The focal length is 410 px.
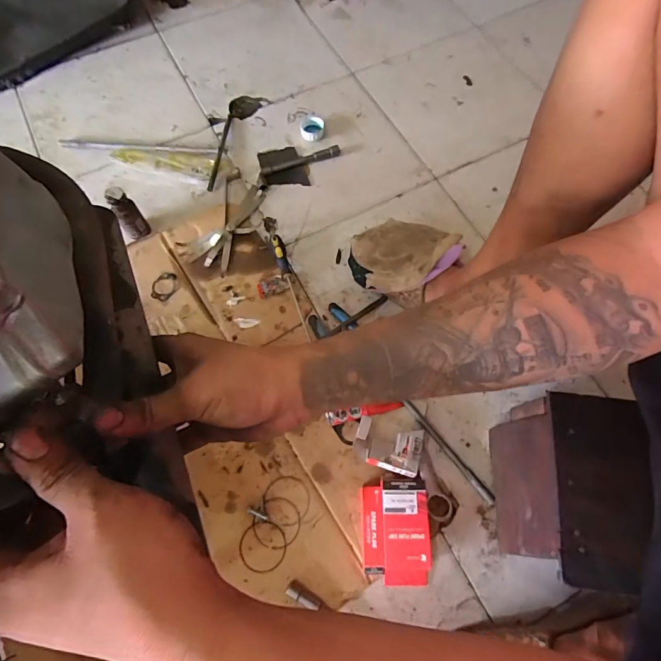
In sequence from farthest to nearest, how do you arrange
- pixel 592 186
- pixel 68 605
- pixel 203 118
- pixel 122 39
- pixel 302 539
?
pixel 122 39, pixel 203 118, pixel 302 539, pixel 592 186, pixel 68 605

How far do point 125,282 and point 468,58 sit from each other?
34.48 inches

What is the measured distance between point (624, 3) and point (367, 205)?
18.94 inches

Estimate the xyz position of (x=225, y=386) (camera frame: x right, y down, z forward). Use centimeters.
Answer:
(-6.1, 3.3, 24.1)

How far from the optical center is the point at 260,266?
0.661 metres

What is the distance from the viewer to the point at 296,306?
628 millimetres

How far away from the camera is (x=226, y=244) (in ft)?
2.161

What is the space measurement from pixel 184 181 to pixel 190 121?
15.2cm

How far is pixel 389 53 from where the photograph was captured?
2.791 ft

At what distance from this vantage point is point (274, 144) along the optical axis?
2.493 ft

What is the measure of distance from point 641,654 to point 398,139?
76.0 centimetres

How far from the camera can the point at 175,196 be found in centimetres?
72.7

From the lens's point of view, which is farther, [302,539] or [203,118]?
[203,118]

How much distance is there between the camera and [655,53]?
0.244 meters

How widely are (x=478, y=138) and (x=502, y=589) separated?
0.730 m

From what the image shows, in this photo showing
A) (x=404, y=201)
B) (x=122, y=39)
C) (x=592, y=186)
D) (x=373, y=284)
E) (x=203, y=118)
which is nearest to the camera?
(x=592, y=186)

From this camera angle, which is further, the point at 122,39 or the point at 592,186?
the point at 122,39

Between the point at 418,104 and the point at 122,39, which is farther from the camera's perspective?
the point at 122,39

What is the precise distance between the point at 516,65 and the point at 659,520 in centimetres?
88.4

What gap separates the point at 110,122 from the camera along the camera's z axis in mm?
797

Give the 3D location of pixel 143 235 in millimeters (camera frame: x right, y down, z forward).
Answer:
(-308, -158, 684)

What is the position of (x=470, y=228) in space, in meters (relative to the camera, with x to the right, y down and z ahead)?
(0.231, -0.168, 0.684)

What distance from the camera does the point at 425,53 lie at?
0.856 meters
